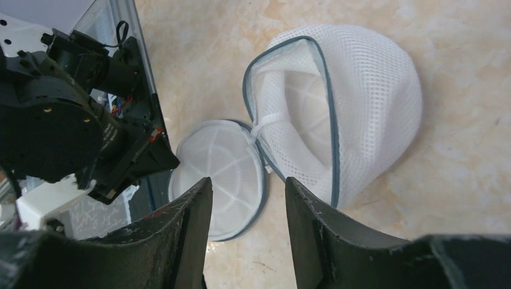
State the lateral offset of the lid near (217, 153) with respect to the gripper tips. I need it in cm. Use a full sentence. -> The side-to-side move that centers the gripper on the lid near (217, 153) is 4.9 cm to the left.
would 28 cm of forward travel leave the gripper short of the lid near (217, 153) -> no
